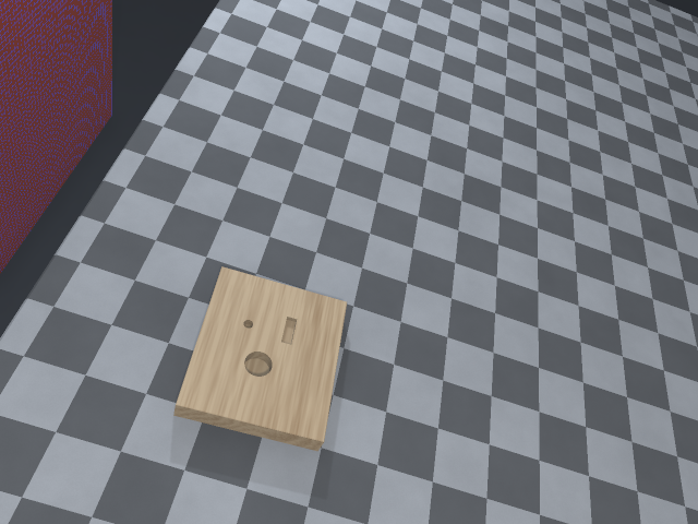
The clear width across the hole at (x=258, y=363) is 0.02 m.
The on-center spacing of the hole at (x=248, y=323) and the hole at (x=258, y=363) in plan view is 0.03 m.
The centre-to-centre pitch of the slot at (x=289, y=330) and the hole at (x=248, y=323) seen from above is 0.03 m.
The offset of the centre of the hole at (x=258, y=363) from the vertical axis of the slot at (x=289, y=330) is 0.04 m.
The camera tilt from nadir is 41 deg.
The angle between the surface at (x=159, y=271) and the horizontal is 0 deg.
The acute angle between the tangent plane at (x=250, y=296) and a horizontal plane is 0 deg.
